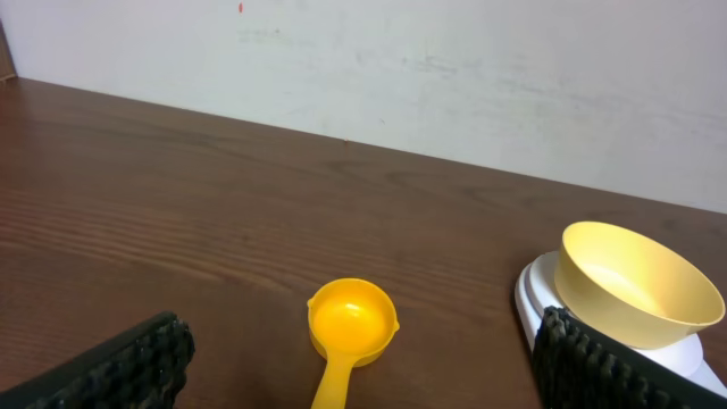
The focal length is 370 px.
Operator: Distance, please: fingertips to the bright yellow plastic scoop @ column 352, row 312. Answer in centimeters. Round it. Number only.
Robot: 21
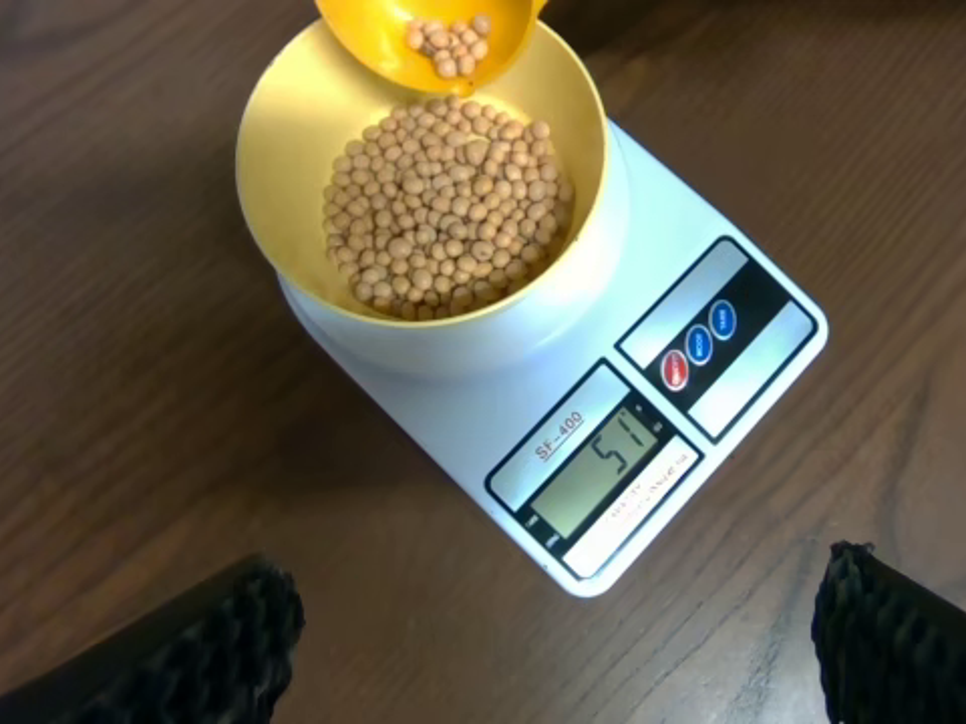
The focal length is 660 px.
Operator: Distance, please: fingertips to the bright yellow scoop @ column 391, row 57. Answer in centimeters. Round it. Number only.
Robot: 20
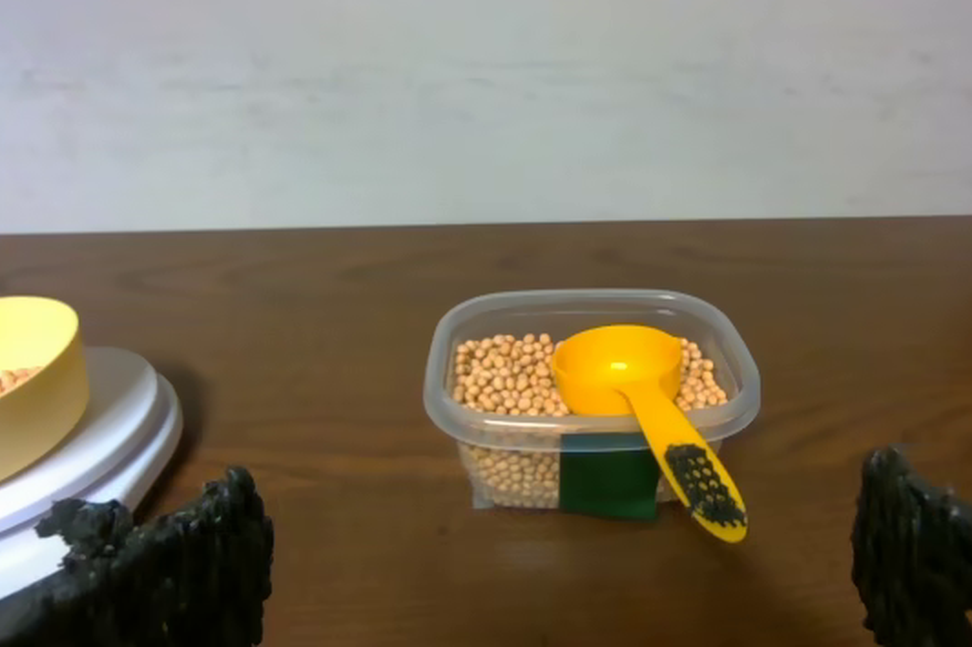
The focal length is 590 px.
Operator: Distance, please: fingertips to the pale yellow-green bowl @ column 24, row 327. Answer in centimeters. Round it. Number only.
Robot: 37
